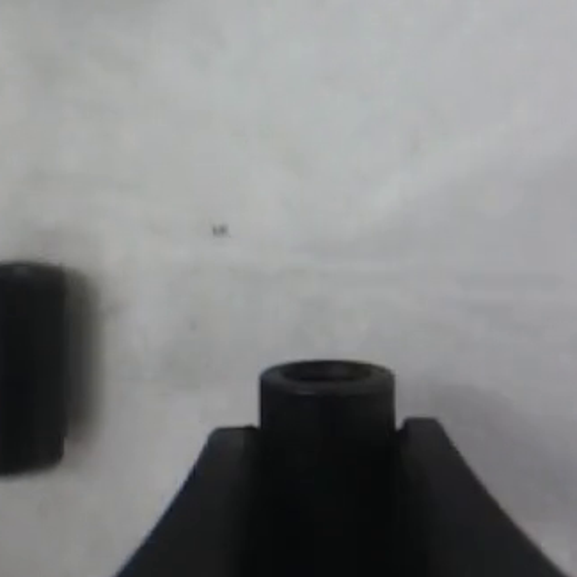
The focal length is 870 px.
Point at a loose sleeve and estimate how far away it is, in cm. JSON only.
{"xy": [7, 368], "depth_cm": 16.6}
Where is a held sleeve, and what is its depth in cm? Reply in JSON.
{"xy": [329, 405], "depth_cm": 10.5}
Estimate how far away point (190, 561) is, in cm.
8.4
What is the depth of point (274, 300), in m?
0.177
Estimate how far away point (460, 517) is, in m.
0.089
